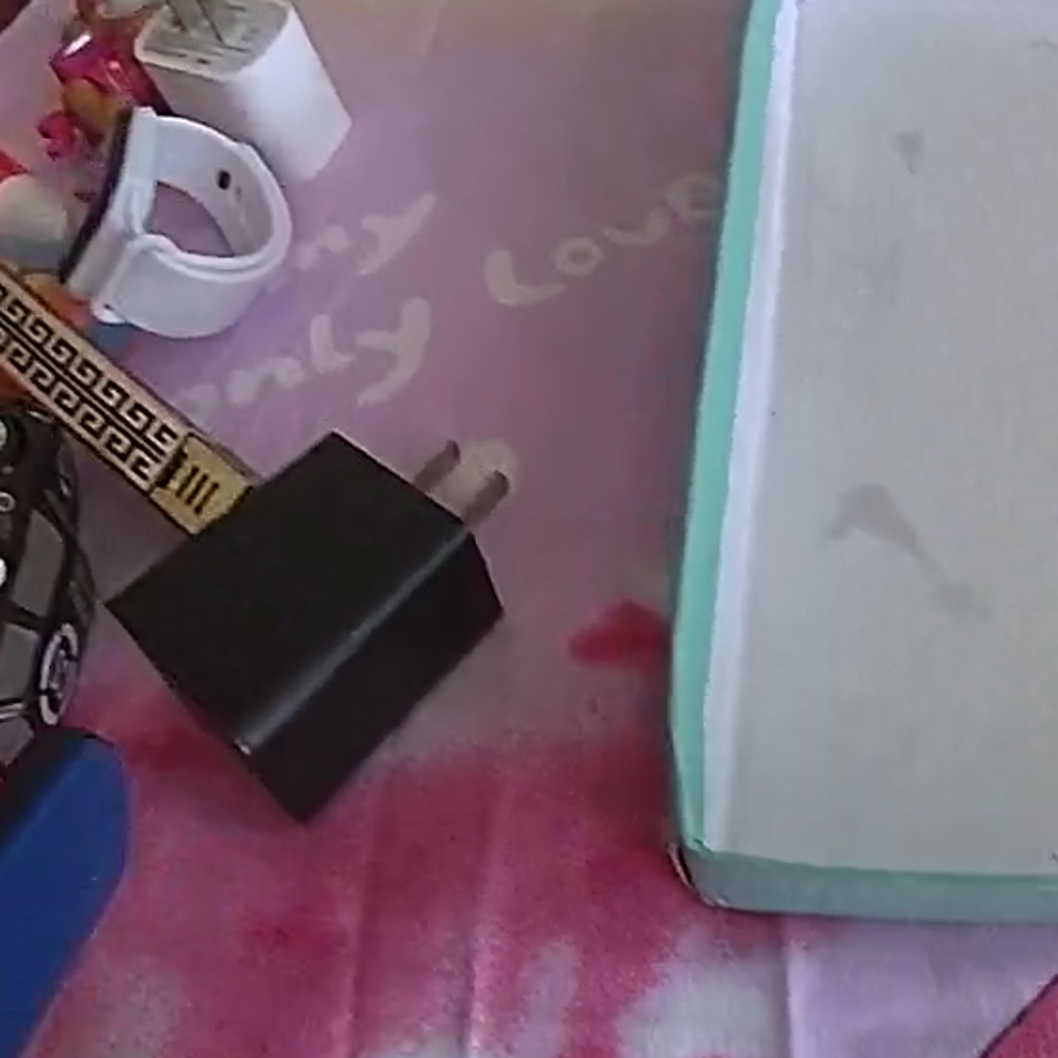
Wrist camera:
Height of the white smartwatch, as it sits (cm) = 4.0
